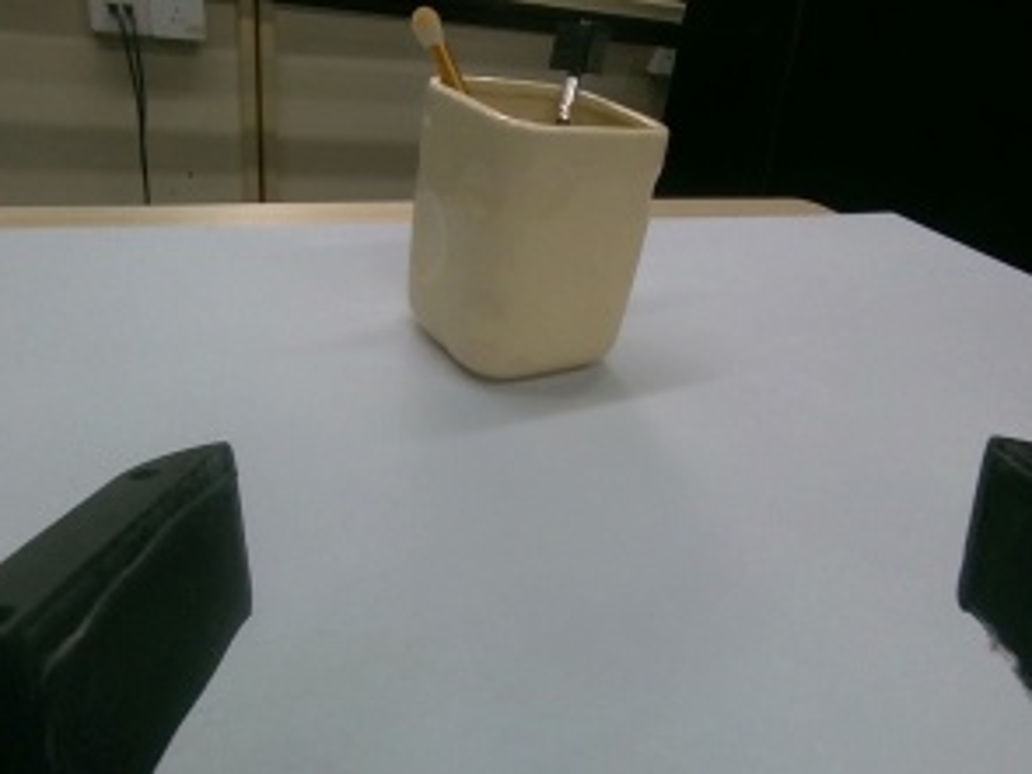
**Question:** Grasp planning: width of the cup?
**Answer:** ~0.100 m

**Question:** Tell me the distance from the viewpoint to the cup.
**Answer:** ~0.288 m

